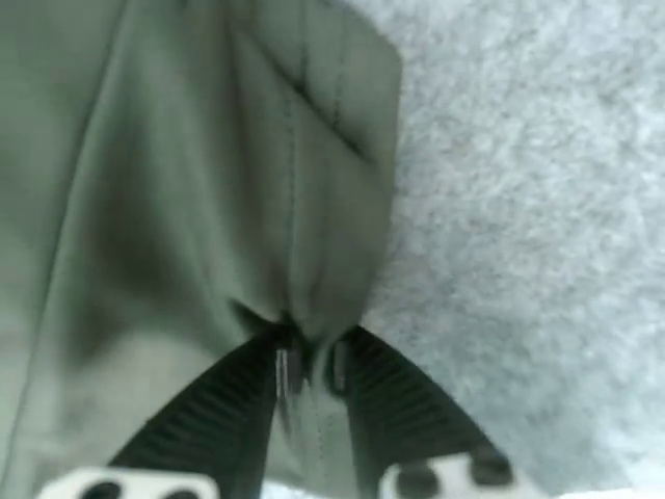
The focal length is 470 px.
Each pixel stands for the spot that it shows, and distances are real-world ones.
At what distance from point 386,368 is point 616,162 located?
6.4 centimetres

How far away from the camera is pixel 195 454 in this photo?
84 millimetres

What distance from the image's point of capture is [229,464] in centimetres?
8.2

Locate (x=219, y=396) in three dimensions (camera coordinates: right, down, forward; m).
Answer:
(-0.022, 0.032, 0.099)

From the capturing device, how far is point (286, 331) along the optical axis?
0.127 meters

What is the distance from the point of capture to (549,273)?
0.378ft

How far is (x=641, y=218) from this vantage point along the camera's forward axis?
0.102 metres

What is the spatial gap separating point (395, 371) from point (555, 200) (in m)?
0.052

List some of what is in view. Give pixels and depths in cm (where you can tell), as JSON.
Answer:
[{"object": "bench", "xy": [540, 208], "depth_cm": 10.7}, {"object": "olive shirt", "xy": [177, 156]}]

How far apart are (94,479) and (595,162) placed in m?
0.108

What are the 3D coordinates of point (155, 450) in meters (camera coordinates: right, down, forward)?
(-0.030, 0.036, 0.084)

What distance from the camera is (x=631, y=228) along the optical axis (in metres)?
0.104

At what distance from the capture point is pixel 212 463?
83 mm

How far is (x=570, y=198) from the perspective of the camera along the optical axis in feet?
0.339
